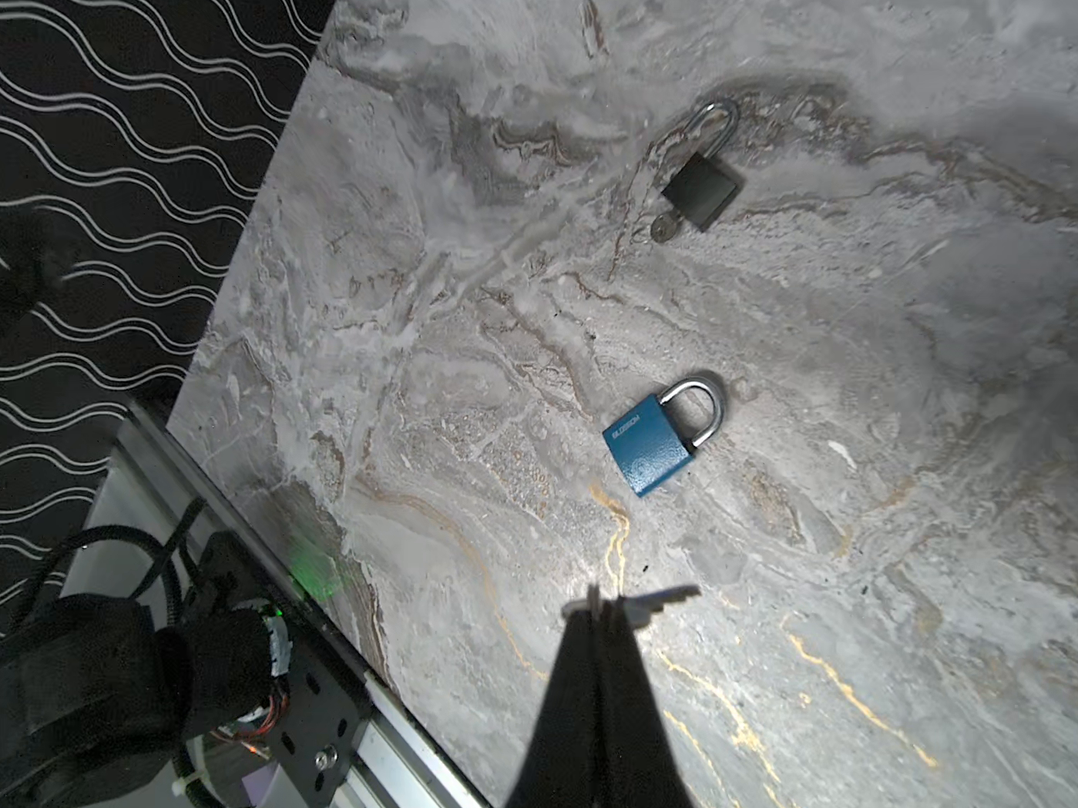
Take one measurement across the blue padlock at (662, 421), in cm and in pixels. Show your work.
Actual span ≈ 3.6 cm
Endpoints: (645, 399), (691, 459)
Span in the image = √((691 - 645)² + (459 - 399)²) = 76 px
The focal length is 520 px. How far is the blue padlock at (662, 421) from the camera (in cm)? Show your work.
Depth = focal length · actual span / span in the image = 520 · 3.6 / 76 = 24.6 cm
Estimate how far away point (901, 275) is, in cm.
23.4
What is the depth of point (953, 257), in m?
0.226
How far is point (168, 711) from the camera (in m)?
0.278
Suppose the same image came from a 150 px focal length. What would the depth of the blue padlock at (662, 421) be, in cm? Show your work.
Depth = focal length · actual span / span in the image = 150 · 3.6 / 76 = 7.1 cm
